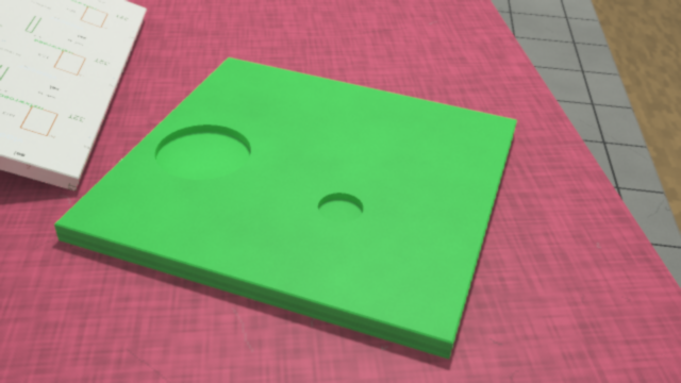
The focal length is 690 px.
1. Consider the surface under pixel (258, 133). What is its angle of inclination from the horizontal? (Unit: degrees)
0
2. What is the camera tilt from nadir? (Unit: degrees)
51
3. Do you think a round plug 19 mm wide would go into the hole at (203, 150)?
Yes
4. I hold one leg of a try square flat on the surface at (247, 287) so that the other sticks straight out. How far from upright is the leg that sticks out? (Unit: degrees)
89
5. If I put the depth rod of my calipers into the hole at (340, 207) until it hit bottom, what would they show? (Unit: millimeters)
3
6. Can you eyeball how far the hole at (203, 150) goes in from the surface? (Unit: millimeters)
4
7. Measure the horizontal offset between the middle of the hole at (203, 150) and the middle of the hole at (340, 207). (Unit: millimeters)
67
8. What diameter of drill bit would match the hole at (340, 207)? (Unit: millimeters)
18
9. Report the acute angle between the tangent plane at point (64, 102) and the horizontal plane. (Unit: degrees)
22
